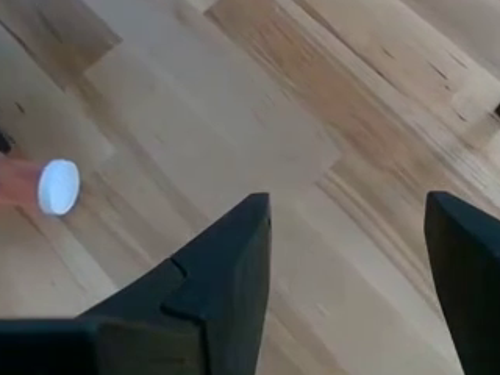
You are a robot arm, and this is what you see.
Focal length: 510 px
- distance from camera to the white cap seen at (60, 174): 24.7 cm.
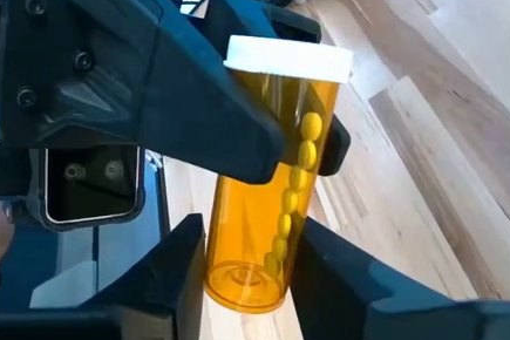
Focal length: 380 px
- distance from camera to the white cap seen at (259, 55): 8.3 cm.
